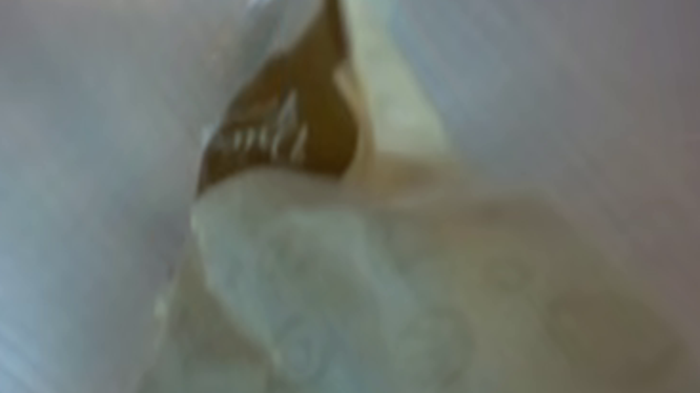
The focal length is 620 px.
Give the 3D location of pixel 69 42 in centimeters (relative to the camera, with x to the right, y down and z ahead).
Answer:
(-12.0, -6.6, 25.4)

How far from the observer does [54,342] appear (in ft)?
0.881

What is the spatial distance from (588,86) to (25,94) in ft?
0.831

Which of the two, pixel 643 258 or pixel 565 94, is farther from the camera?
pixel 643 258

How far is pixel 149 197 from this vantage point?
270mm

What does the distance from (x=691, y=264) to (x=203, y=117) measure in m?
0.250

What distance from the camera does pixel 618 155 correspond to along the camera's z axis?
31.1 cm

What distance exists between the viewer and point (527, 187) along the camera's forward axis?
0.293 m

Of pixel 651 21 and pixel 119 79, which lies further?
pixel 651 21

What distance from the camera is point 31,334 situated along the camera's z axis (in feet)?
0.872

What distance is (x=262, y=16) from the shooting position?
10.40 inches

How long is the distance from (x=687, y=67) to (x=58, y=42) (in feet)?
0.951

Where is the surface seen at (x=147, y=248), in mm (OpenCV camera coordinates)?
(-92, 24, 272)

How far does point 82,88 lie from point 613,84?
24.2 centimetres

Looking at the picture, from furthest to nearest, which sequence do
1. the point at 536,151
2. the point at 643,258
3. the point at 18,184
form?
1. the point at 643,258
2. the point at 536,151
3. the point at 18,184

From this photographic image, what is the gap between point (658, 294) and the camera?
0.323 m

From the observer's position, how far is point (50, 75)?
10.00 inches

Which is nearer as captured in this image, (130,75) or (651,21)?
(130,75)

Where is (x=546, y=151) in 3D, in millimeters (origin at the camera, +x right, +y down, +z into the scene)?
(88, -20, 297)

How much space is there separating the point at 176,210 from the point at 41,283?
7.0 centimetres

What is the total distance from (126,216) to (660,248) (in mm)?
258

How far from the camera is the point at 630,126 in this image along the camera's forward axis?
1.022ft

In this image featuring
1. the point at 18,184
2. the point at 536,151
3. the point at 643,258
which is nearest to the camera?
the point at 18,184
